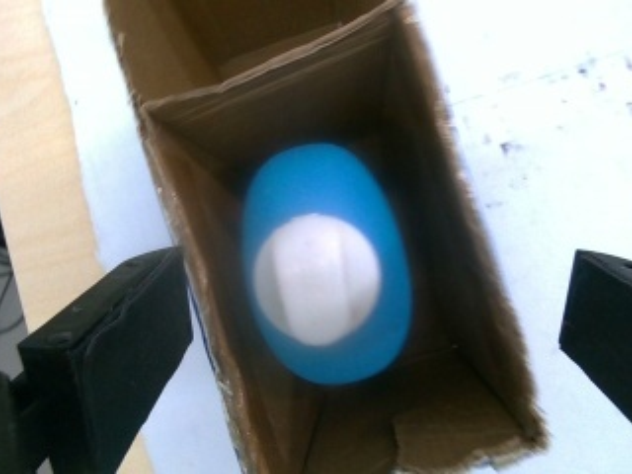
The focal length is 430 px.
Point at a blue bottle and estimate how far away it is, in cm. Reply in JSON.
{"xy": [326, 275], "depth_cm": 11.1}
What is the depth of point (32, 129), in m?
0.348
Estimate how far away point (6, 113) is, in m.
0.351
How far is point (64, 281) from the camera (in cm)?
33.9
